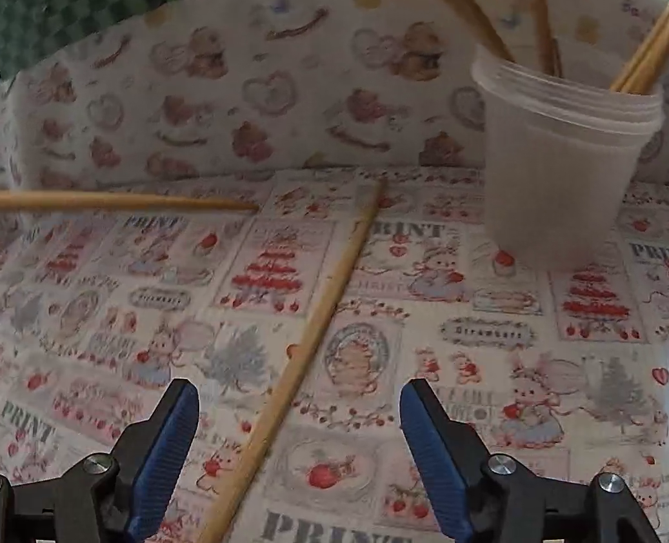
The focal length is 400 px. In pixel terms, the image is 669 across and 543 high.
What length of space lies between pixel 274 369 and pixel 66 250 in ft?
0.70

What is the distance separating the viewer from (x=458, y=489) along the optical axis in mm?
70

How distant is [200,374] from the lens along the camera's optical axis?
17.2cm

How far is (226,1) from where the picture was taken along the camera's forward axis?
0.19 metres

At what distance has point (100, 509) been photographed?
2.21 inches

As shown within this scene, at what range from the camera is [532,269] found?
191mm

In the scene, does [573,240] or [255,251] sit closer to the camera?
[573,240]

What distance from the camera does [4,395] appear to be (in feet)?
0.55

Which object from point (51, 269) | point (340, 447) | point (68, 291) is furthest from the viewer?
point (51, 269)

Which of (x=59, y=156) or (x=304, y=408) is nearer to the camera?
(x=304, y=408)

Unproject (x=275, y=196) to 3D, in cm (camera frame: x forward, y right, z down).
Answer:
(26.4, -4.0, -5.1)

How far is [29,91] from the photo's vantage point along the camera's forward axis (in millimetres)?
230

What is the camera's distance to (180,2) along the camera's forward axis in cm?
18.7

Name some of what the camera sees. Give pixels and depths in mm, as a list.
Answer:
- printed tablecloth (558, 429): 131 mm
- translucent plastic cup (560, 157): 141 mm

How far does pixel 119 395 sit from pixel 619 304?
25.8 centimetres

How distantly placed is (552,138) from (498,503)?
0.13m

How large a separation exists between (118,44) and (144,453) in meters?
0.26

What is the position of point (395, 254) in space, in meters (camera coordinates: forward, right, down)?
(0.211, 0.033, -0.009)
